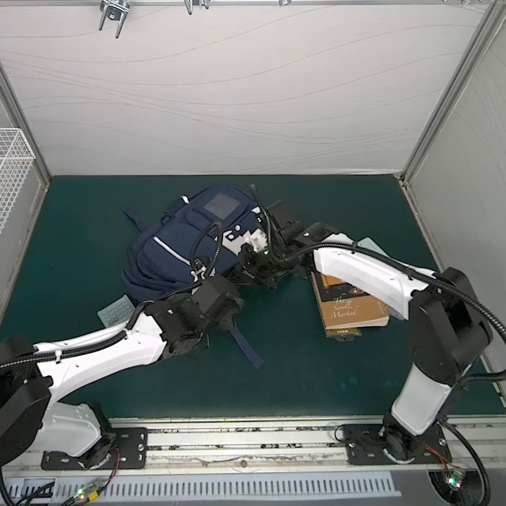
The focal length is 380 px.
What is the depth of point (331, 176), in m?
1.265
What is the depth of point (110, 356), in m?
0.501
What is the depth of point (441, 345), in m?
0.470
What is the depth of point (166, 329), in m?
0.585
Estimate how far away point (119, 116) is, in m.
1.089
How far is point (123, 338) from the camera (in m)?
0.521
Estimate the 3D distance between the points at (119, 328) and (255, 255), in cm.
35.9
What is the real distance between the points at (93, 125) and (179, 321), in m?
0.724
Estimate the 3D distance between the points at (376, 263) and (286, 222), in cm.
19.4
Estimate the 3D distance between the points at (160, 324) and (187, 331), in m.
0.043
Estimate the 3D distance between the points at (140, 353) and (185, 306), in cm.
12.8
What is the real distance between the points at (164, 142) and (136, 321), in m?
0.722
